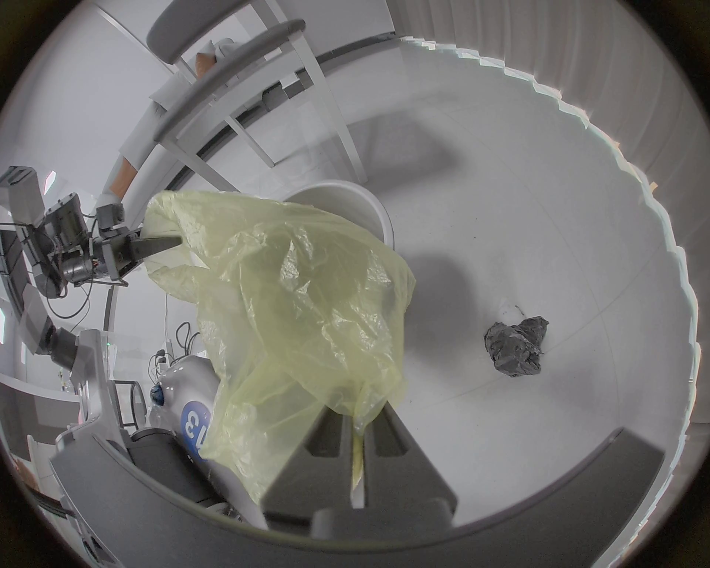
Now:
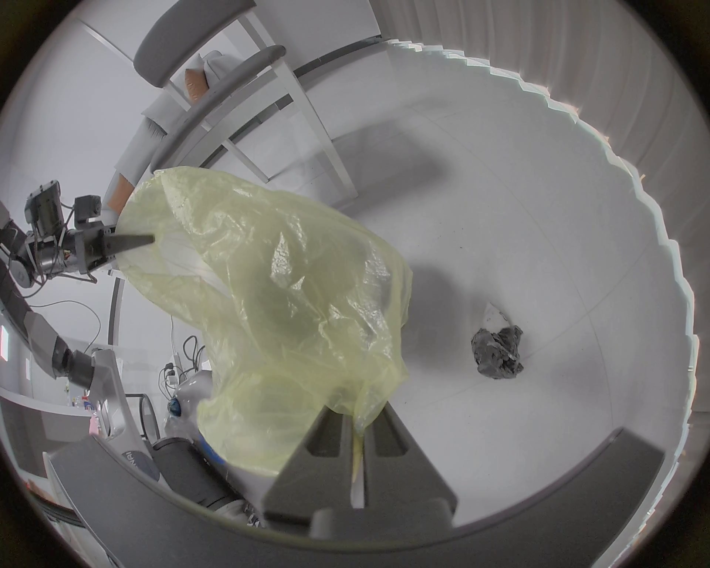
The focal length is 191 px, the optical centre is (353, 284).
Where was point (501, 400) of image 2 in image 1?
[512, 401]
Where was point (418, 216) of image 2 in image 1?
[430, 204]
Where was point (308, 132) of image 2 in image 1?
[317, 120]
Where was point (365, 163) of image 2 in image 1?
[375, 150]
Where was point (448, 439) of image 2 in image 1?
[455, 442]
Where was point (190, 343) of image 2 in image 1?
[184, 329]
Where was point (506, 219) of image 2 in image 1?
[521, 212]
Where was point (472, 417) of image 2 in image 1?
[482, 419]
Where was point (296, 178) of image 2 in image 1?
[302, 164]
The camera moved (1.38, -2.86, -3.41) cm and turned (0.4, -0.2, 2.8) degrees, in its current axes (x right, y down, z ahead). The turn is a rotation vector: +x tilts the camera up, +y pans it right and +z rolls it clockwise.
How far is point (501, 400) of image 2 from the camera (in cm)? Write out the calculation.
Same point in image 1: (512, 401)
Lens distortion: too large to triangulate
Estimated depth ≈ 30.9 cm
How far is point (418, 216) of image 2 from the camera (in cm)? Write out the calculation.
Same point in image 1: (430, 204)
Lens distortion: too large to triangulate
Estimated depth ≈ 47.8 cm
